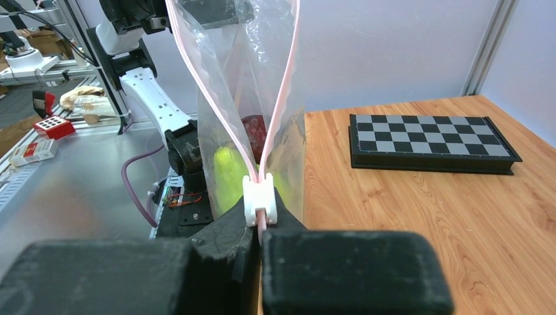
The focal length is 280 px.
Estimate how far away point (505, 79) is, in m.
0.73
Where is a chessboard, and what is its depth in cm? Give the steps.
Position in the image: (436, 144)
Opposite edges: (349, 139), (511, 146)
Size in the image = √((511 − 349)² + (146 − 139)²) = 162 px
Physical size ≈ 32.0 cm
Depth = focal length × physical size ÷ size in the image = 280 × 32.0 ÷ 162 = 55.3 cm
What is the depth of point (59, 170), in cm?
67.5
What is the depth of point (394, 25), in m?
0.71
